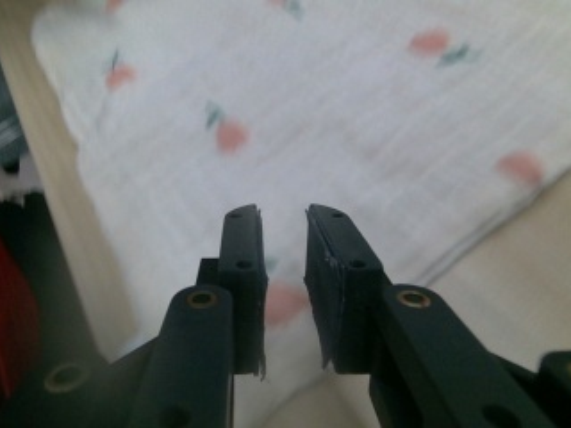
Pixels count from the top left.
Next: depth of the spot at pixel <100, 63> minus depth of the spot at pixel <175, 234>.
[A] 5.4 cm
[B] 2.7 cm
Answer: [A] 5.4 cm
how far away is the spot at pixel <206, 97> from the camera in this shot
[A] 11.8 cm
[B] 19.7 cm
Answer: [B] 19.7 cm
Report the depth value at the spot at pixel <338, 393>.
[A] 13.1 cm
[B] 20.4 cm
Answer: [A] 13.1 cm
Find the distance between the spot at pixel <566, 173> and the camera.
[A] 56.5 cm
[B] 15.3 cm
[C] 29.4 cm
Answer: [B] 15.3 cm
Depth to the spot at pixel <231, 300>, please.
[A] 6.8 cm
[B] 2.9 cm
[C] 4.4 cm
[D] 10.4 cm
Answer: [A] 6.8 cm
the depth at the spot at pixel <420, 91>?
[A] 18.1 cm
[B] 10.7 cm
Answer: [A] 18.1 cm
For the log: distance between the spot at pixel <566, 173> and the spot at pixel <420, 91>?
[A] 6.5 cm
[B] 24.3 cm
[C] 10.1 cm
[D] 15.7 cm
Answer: [A] 6.5 cm
